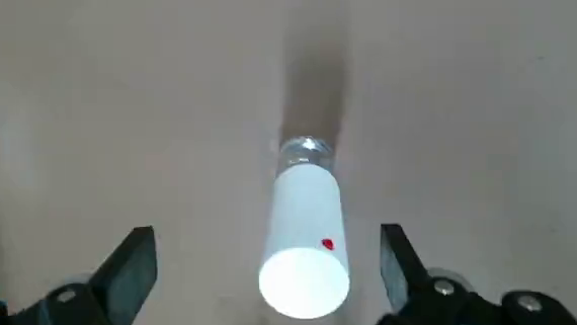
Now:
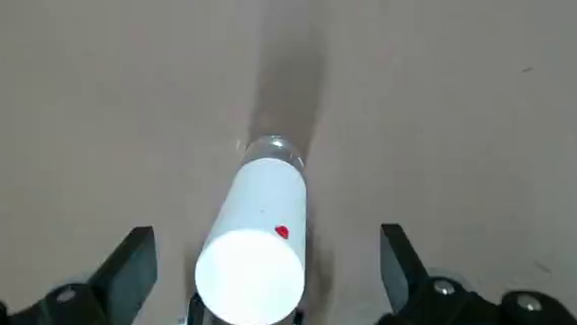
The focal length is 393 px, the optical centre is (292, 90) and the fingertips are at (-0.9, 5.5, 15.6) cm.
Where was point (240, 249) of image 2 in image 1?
[293, 264]
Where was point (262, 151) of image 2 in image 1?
[296, 155]
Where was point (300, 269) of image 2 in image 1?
[345, 276]
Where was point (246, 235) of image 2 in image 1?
[297, 253]
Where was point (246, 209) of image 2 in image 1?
[293, 226]
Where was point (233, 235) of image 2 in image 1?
[286, 253]
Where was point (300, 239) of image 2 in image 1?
[343, 248]
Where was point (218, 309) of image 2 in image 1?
[277, 309]
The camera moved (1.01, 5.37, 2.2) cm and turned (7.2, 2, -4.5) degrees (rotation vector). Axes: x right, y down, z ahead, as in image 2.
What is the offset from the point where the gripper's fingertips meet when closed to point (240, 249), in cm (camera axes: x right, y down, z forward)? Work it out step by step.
Match in image 1: (293, 264)
Lens distortion: small
Corrected for the turn = (293, 264) rotated by (-7.2, -2, 4.5) degrees = (262, 326)
Shift in y = 326 - 249 = 77 px
Pixels from centre = 326 - 90 = 236 px
Depth = (focal length * move down - pixels from centre * move ahead) / shift = (393 * 5.37 - 236 * 2.2) / 77 = (2110.41 - 519.2) / 77 = 1591.21 / 77 = 20.7 cm
Right of the camera = (x - centre x) * depth / focal length = (240 - 292) * 20.7 / 393 = -2.7 cm
Down from the camera = (y - centre y) * depth / focal length = (249 - 90) * 20.7 / 393 = 8.4 cm
From the fingertips = (right, down, depth) - fingertips = (-2.7, 8.4, 20.7) - (-0.9, 5.5, 15.6) = (-1.8, 2.9, 5.1) cm
Is that point where the fingertips would close? no
